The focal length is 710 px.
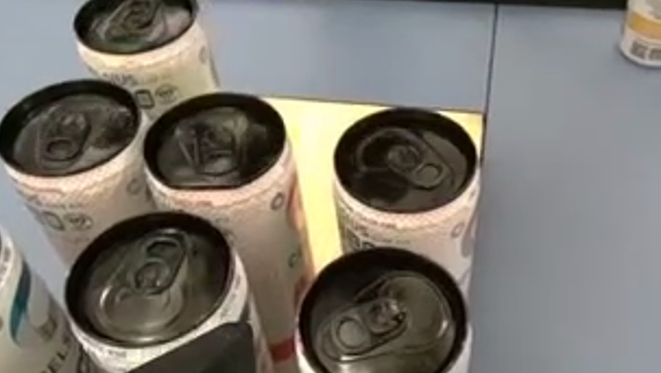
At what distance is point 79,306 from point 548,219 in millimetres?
354

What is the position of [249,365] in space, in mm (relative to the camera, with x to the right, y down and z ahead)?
(-12, 27, 106)

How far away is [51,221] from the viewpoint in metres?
0.29

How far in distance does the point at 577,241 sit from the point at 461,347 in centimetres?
29.9

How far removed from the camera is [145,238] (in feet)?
0.81

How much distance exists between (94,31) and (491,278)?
0.28 m

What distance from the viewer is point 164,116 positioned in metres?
0.28

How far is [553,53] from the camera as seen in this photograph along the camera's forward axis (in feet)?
2.05

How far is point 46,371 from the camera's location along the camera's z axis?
27.0cm

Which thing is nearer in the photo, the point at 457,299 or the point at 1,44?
the point at 457,299

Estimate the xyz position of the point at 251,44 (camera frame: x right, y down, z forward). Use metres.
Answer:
(-0.067, -0.127, 0.661)

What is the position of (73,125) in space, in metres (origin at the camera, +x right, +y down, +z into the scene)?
(-0.097, -0.023, 0.290)

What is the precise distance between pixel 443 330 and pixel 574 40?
1.621 ft

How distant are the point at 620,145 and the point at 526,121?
3.05 inches

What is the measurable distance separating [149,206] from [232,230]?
0.04 meters

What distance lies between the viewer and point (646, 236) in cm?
47.7

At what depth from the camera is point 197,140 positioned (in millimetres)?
278

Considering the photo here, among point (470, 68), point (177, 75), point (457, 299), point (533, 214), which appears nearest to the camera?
point (457, 299)

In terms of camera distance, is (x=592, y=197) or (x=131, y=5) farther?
(x=592, y=197)

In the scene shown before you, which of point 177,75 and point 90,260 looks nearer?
point 90,260

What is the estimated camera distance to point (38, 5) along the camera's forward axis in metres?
0.72

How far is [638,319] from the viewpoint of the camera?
432 mm

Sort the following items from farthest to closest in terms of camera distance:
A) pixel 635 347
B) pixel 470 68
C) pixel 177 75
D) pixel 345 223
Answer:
1. pixel 470 68
2. pixel 635 347
3. pixel 177 75
4. pixel 345 223
